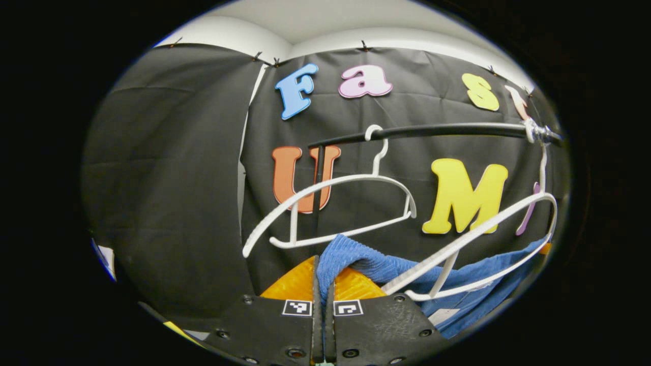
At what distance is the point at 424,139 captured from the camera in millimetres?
437

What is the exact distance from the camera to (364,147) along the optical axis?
0.518 meters

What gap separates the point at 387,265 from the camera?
0.391 feet

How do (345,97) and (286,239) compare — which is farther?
(286,239)

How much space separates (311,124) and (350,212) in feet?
1.309

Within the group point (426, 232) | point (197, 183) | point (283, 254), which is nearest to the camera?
point (426, 232)

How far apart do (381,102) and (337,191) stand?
402mm

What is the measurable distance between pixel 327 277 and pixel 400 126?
1.781ft

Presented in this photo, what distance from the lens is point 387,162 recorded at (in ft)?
1.606

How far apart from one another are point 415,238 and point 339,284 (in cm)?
46.7

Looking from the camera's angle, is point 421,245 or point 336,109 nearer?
point 421,245

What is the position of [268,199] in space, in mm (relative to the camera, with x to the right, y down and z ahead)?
(-234, 63, 652)

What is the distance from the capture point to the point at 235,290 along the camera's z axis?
58.2 centimetres

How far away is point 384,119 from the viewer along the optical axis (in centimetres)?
48.8

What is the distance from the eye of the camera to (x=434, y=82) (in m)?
0.393

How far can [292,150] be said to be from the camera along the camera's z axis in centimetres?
60.8

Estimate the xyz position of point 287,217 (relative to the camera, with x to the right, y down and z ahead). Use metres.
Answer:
(-0.143, 0.138, 0.607)

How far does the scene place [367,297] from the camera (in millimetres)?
71

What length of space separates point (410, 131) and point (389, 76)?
1.709 feet

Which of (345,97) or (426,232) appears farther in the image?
(345,97)

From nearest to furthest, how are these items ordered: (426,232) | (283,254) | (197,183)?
(426,232) → (197,183) → (283,254)

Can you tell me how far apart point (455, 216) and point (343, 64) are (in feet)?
2.646

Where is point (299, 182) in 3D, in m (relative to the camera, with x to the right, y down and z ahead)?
(-0.095, -0.015, 0.604)
